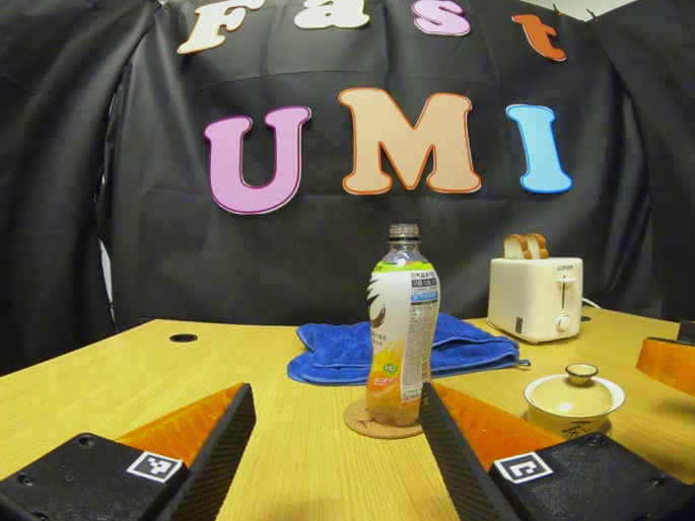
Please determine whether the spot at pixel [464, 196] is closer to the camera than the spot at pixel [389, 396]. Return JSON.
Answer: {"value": false}
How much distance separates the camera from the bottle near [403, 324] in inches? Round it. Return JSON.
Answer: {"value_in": 10}
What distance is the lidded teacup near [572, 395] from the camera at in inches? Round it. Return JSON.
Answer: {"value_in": 8}
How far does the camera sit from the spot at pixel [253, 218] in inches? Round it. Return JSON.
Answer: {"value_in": 29}
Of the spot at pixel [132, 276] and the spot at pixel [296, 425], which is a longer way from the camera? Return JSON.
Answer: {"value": "spot at pixel [132, 276]"}
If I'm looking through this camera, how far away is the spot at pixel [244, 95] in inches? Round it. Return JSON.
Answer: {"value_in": 28}
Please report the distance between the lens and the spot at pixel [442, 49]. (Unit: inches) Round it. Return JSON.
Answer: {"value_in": 29}
